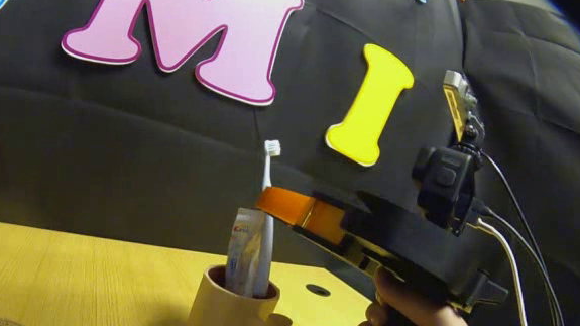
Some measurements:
Which one is closer to the lens, the toothpaste or pixel (120, 202), in this image? Answer: toothpaste
If I'm looking through this camera, how far away is pixel (175, 269)? (in centimeters) Just the number. Answer: 44.2
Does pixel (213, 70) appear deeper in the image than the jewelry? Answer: Not in frame
